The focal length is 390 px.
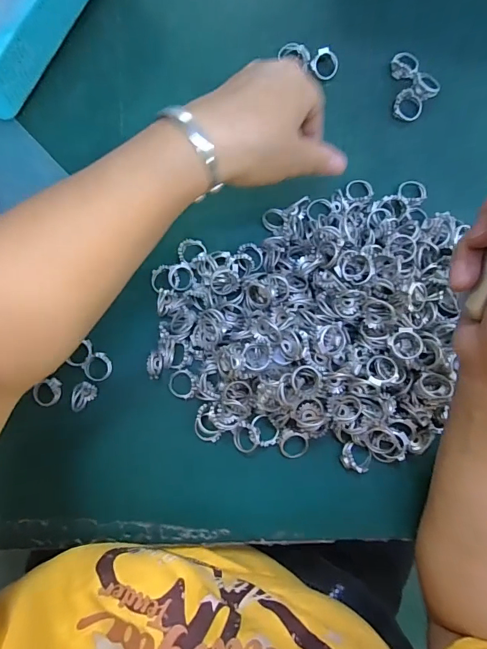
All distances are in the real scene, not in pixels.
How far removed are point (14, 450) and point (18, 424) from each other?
0.019 m

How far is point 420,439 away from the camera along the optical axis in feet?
0.932

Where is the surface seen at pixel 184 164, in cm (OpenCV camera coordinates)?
(-3.0, -8.2, 20.2)

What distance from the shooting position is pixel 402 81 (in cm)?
33.1

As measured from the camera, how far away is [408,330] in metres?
0.270

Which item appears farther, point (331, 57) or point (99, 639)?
point (331, 57)

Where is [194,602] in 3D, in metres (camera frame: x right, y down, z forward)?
(-0.026, 0.151, 0.212)

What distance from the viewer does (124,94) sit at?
1.114 feet

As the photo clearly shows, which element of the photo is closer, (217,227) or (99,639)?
(99,639)

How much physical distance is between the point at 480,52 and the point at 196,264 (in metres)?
0.297

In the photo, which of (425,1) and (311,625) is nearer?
(311,625)

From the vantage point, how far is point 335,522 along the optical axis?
0.930 ft

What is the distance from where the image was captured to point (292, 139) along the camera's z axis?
0.764 ft

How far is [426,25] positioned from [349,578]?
479 millimetres

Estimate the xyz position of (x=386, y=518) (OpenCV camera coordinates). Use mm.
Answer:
(105, 141, 286)

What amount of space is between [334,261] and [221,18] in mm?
243

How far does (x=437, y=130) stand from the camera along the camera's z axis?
0.321 metres

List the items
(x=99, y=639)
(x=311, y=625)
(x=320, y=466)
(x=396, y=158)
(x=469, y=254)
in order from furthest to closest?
(x=396, y=158) → (x=320, y=466) → (x=311, y=625) → (x=469, y=254) → (x=99, y=639)

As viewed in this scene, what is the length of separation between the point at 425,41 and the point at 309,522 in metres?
0.407

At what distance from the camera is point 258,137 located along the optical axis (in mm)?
211

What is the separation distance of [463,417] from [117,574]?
0.207m

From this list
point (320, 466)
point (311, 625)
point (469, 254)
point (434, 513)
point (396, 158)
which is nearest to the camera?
point (469, 254)

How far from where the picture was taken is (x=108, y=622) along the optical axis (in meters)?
0.180
